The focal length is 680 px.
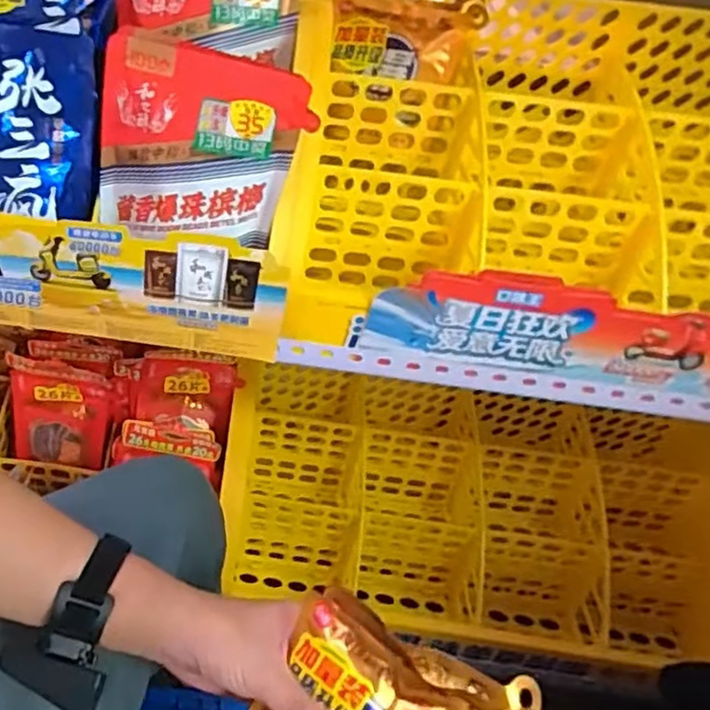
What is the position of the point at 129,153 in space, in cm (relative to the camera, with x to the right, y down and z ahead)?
(-18.6, -16.5, 51.4)

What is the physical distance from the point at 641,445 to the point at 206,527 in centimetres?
73.2

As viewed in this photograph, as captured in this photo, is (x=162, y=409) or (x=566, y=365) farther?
(x=162, y=409)

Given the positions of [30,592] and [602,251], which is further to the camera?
[602,251]

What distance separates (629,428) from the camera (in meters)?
1.111

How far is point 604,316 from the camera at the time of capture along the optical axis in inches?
23.35

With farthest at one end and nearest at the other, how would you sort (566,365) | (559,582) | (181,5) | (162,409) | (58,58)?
1. (559,582)
2. (162,409)
3. (566,365)
4. (181,5)
5. (58,58)

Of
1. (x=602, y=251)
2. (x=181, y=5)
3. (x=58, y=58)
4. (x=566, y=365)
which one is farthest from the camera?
(x=602, y=251)

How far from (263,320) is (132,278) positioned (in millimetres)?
115

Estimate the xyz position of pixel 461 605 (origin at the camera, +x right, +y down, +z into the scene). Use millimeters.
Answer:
(125, 336, 1000)

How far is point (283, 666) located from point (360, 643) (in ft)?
0.172

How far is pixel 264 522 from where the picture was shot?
911mm

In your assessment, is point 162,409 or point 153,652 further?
point 162,409

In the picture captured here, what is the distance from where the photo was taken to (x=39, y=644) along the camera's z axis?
43.9 centimetres

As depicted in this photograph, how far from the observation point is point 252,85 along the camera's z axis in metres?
0.490

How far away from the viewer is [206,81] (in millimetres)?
486

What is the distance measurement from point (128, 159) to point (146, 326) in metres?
0.142

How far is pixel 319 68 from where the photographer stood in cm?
63.6

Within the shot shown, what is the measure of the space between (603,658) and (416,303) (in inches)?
22.77

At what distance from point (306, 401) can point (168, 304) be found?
0.516 meters

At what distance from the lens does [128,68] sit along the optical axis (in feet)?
1.592

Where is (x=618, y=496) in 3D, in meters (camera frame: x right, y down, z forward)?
(0.329, 0.184, 1.032)

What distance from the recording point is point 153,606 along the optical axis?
0.437 meters
